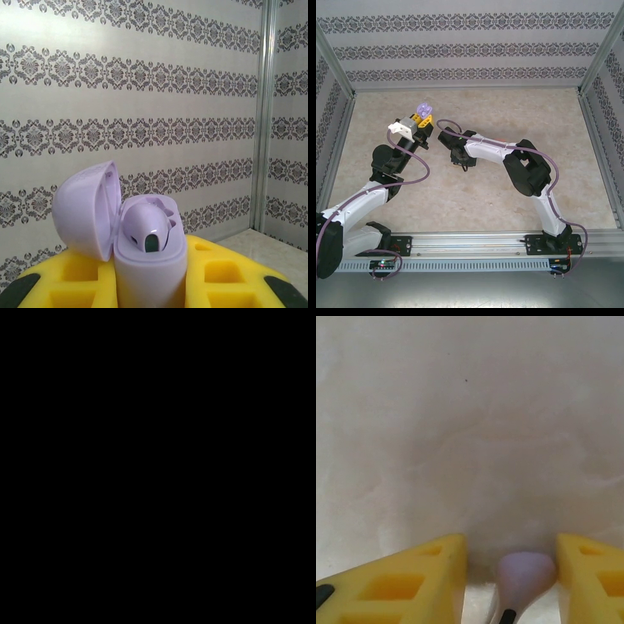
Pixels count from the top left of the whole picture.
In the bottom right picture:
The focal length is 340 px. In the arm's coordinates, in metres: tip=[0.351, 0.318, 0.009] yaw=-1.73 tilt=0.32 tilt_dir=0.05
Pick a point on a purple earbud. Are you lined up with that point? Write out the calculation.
Purple earbud: at (526, 571)
Going straight down, the gripper lands at: (511, 550)
Error right in the image ≈ 0.004 m
Error up in the image ≈ -0.003 m
Image right, in the arm's axes = (cos(yaw), sin(yaw)) = (cos(-1.73), sin(-1.73)) = (-0.159, -0.987)
Image up, in the arm's axes = (-sin(yaw), cos(yaw)) = (0.987, -0.159)
Move = error right × image right + error up × image up = 0.004 × (-0.159, -0.987) + (-0.003) × (0.987, -0.159) = (-0.004, -0.003) m
Target = tip + move = (0.351, 0.318) + (-0.004, -0.003) = (0.347, 0.315) m
Distance to move = √((-0.004)² + (-0.003)²) = 0.005 m
Lined up (within 0.02 m)? 0.005 < 0.02, so yes
